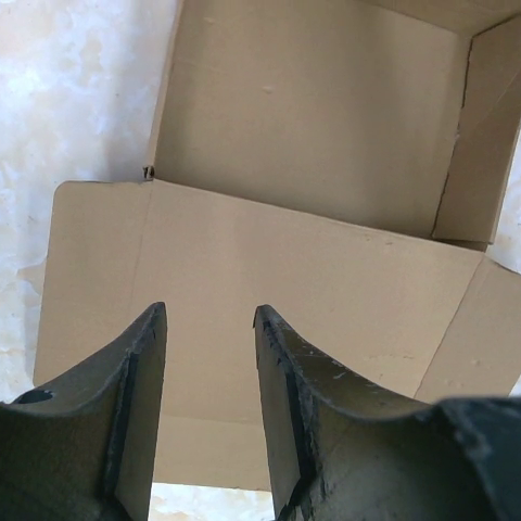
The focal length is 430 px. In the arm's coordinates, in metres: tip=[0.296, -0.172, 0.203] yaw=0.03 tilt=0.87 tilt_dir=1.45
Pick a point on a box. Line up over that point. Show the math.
Box: pixel (307, 118)
Going straight down, the gripper lands at: (181, 285)
Error right in the image ≈ 0.106 m
Error up in the image ≈ 0.131 m
Image right, in the arm's axes = (cos(yaw), sin(yaw)) = (cos(0.03), sin(0.03)) = (1.000, 0.030)
Image up, in the arm's axes = (-sin(yaw), cos(yaw)) = (-0.030, 1.000)
Move = error right × image right + error up × image up = 0.106 × (1.000, 0.030) + 0.131 × (-0.030, 1.000) = (0.102, 0.134) m
Goal = tip + move = (0.296, -0.172) + (0.102, 0.134) = (0.398, -0.038) m
Length of the move = √(0.102² + 0.134²) = 0.168 m
Lined up to begin with (within 0.02 m)? 0.168 ≥ 0.02, so no
